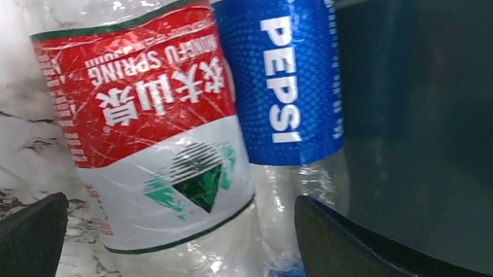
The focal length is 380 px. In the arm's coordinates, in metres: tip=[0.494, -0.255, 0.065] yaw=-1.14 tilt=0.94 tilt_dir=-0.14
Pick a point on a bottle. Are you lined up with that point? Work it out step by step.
Bottle: at (120, 17)
Going straight down, the gripper lands at: (180, 203)
Gap right in the picture ≈ -0.026 m
Gap up in the picture ≈ 0.066 m
Picture right, in the arm's axes = (cos(yaw), sin(yaw)) = (cos(-1.14), sin(-1.14)) = (0.418, -0.909)
Picture up, in the arm's axes = (-sin(yaw), cos(yaw)) = (0.909, 0.418)
Move = gap right × picture right + gap up × picture up = -0.026 × (0.418, -0.909) + 0.066 × (0.909, 0.418) = (0.049, 0.051) m
Goal = tip + move = (0.494, -0.255) + (0.049, 0.051) = (0.543, -0.204) m
Distance to move = √(0.049² + 0.051²) = 0.071 m
Lined up (within 0.02 m)? 0.071 ≥ 0.02, so no
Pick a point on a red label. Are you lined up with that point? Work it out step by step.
Red label: at (134, 83)
Going straight down, the gripper lands at: (180, 203)
Gap right in the picture ≈ -0.022 m
Gap up in the picture ≈ 0.045 m
Picture right, in the arm's axes = (cos(yaw), sin(yaw)) = (cos(-1.14), sin(-1.14)) = (0.418, -0.909)
Picture up, in the arm's axes = (-sin(yaw), cos(yaw)) = (0.909, 0.418)
Move = gap right × picture right + gap up × picture up = -0.022 × (0.418, -0.909) + 0.045 × (0.909, 0.418) = (0.032, 0.039) m
Goal = tip + move = (0.494, -0.255) + (0.032, 0.039) = (0.526, -0.216) m
Distance to move = √(0.032² + 0.039²) = 0.050 m
Lined up (within 0.02 m)? 0.050 ≥ 0.02, so no
